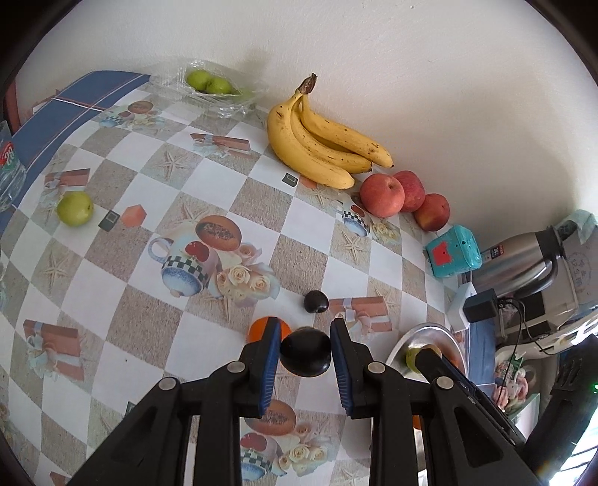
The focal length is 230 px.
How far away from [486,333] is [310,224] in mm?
525

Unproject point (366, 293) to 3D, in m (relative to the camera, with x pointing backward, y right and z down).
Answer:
(-0.293, 0.084, 0.040)

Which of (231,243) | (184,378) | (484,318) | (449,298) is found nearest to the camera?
(184,378)

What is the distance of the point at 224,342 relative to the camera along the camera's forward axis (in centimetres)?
20.1

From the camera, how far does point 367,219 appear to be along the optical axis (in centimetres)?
35.0

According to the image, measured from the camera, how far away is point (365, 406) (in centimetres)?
6.2

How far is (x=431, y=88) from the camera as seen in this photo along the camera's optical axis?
10.40 inches

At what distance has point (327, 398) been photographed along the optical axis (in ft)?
0.722

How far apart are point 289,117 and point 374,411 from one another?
1.160ft

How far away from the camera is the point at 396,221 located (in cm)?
39.2

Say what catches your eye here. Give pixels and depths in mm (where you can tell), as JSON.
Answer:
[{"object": "small green fruit", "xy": [74, 208]}, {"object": "dark plum", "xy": [306, 353], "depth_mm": 109}]

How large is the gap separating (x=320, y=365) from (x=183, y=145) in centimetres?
31.0

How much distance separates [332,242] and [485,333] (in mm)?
479

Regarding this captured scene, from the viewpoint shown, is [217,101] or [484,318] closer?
[217,101]

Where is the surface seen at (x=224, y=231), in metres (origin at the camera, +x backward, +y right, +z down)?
(-0.241, -0.087, -0.035)

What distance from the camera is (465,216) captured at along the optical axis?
0.473m

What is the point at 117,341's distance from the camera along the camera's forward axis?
15.2cm

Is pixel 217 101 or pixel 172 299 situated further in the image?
pixel 217 101
